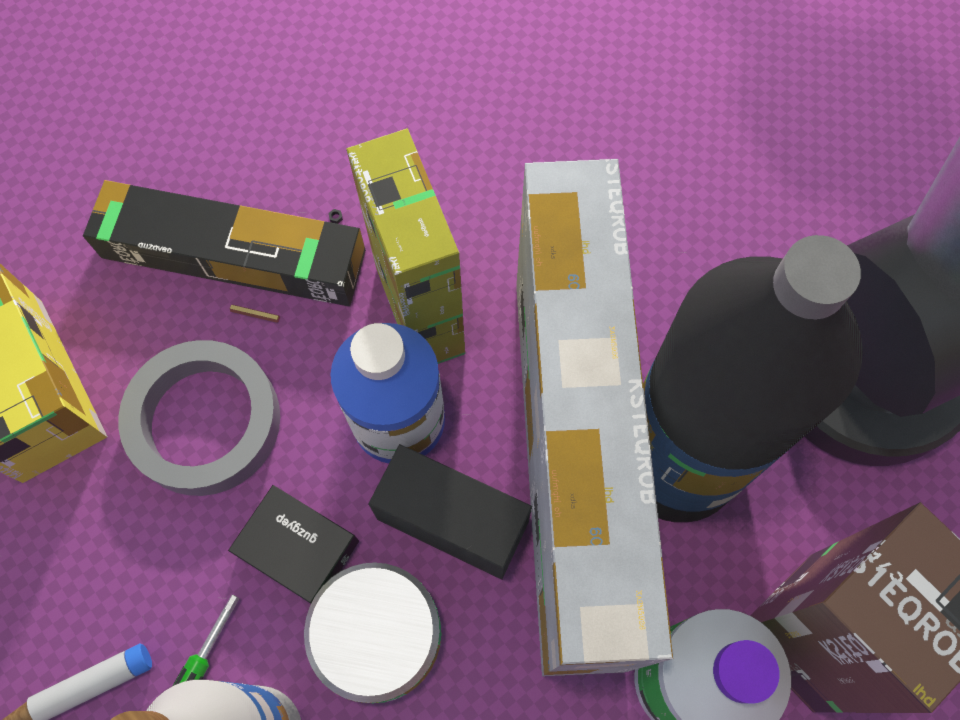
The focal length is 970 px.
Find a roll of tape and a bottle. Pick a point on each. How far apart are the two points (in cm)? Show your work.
Roll of tape: at (161, 381), depth ≈ 68.1 cm
Bottle: at (389, 390), depth ≈ 56.9 cm
Difference in the image plane ≈ 17.0 cm
Depth difference = 68.1 − 56.9 = 11.2 cm
Straight-line distance = √(difference in the image plane² + depth difference²) = √(17.0² + 11.2²) = 20.4 cm
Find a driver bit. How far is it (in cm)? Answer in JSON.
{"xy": [254, 313], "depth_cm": 71.1}
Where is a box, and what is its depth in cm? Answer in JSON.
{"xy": [410, 241], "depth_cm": 55.0}
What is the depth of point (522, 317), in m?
0.659
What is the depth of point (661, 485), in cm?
59.2
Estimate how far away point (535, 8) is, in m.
0.808
